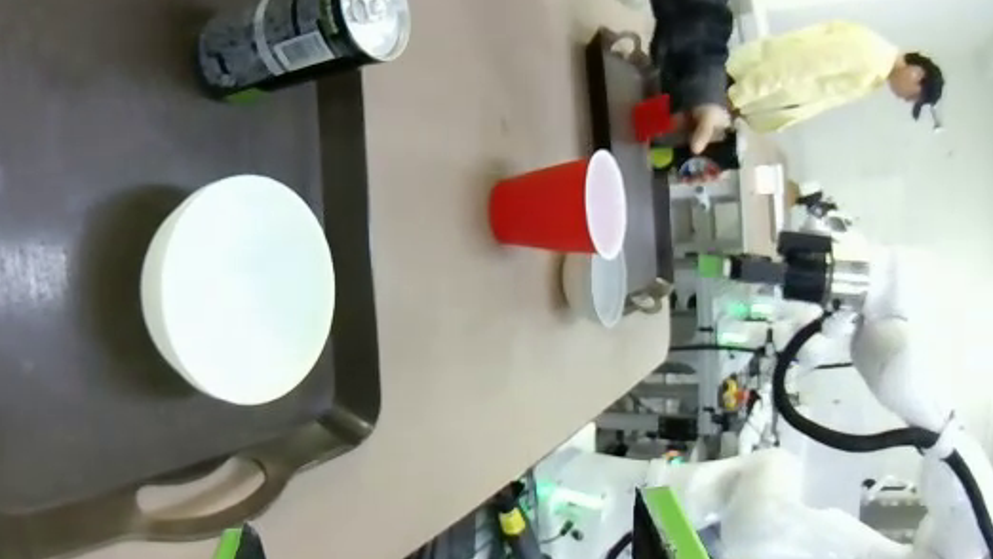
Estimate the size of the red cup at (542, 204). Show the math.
True span ≈ 13.1 cm
Opposite edges: (489, 204), (624, 204)
Span in pixels = 624 − 489 = 135 px
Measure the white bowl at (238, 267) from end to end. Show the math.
True span ≈ 11.3 cm
Opposite edges: (237, 177), (237, 404)
Span in pixels = 404 − 177 = 227 px
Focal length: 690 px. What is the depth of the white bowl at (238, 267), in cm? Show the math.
Distance from the camera = focal length × true span / span in pixels = 690 × 11.3 / 227 = 34.3 cm
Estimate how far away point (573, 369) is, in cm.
85.5
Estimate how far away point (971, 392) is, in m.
3.257
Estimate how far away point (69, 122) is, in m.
0.315
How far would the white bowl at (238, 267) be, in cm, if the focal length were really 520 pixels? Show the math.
Distance from the camera = focal length × true span / span in pixels = 520 × 11.3 / 227 = 25.9 cm
